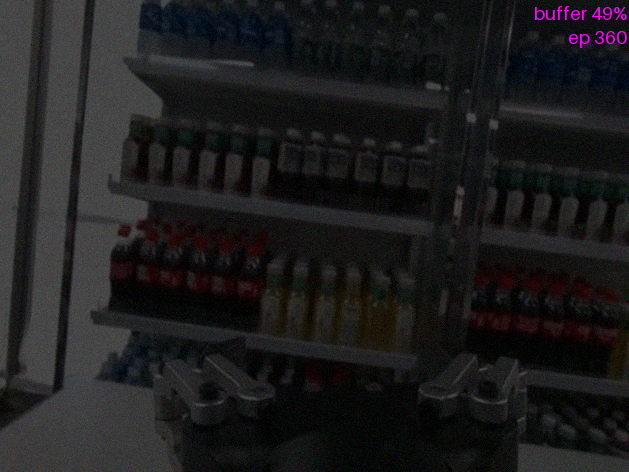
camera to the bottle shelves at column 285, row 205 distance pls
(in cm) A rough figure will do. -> 112 cm
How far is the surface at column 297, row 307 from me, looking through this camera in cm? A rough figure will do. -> 114 cm
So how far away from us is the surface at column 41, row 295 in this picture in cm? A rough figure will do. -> 184 cm
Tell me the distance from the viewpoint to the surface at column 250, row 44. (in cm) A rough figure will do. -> 114 cm
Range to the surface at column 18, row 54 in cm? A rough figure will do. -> 177 cm
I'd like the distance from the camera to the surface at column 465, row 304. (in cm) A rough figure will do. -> 100 cm
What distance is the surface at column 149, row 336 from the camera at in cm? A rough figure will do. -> 139 cm
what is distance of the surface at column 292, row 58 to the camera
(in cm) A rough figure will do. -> 116 cm
